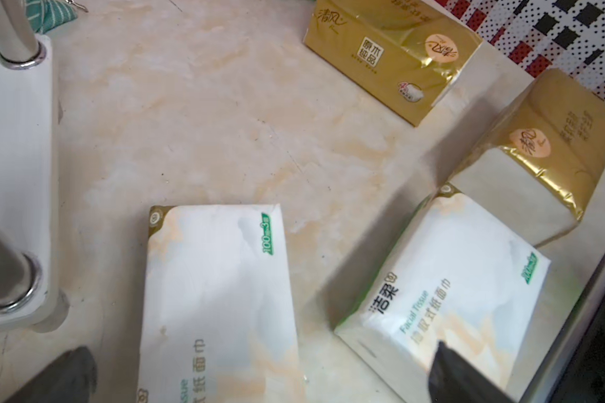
| remaining stroke from fingertips to the white tissue pack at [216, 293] | 8.6cm |
| sideways offset of the white tissue pack from fingertips | Left: 2.2cm |
